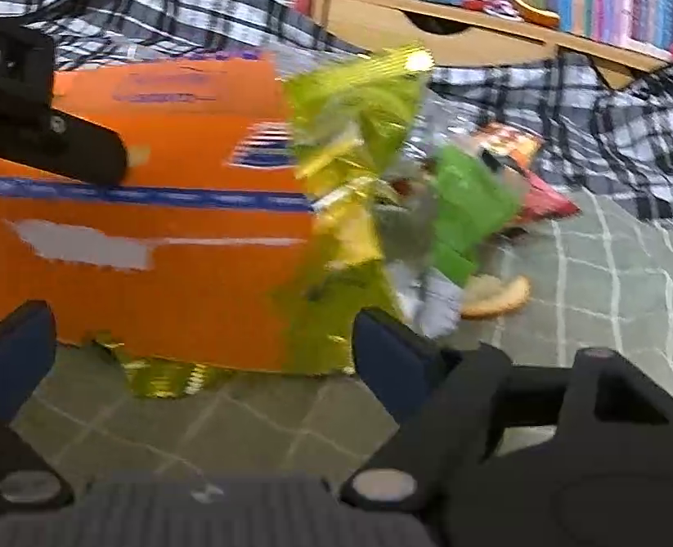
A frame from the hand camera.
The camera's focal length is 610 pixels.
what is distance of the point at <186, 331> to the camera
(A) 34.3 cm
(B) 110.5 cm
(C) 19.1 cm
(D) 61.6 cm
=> C
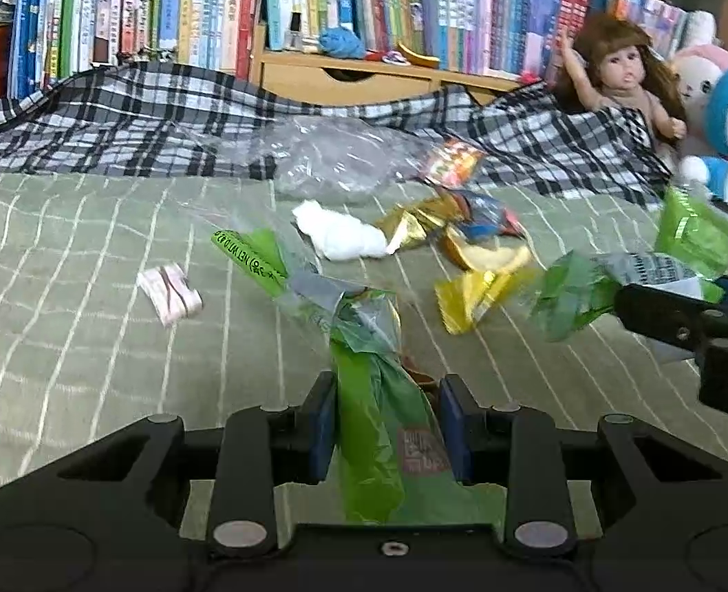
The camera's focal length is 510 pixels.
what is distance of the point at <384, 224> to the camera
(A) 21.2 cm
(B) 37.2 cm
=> B
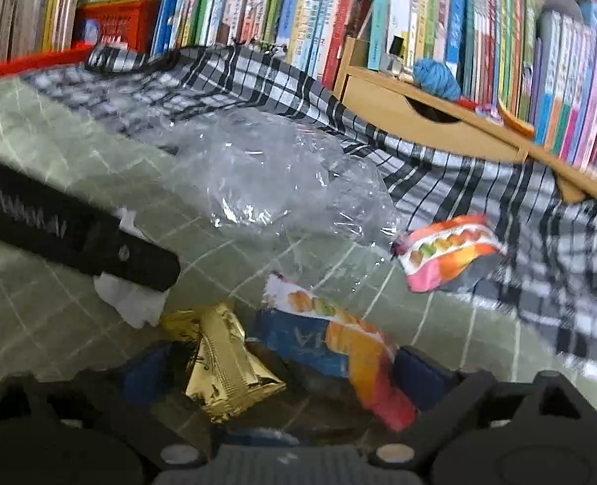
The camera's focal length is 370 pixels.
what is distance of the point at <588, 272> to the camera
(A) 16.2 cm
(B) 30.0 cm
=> B
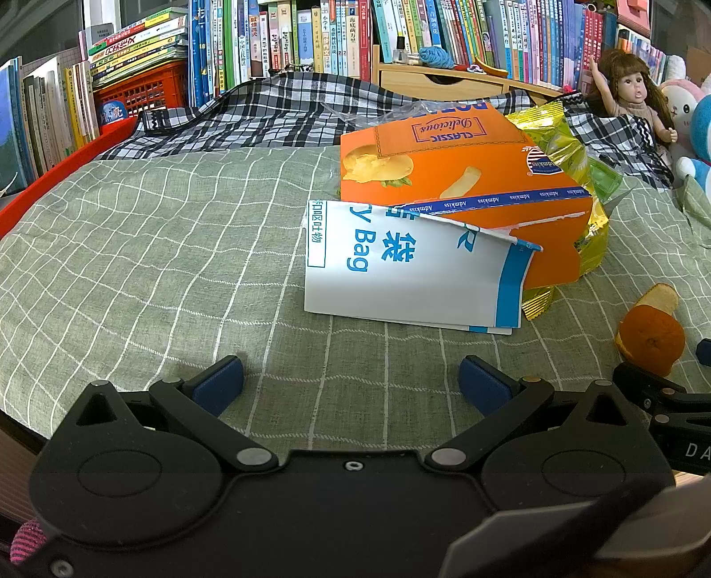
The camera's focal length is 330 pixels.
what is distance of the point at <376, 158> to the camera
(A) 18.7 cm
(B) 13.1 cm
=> A
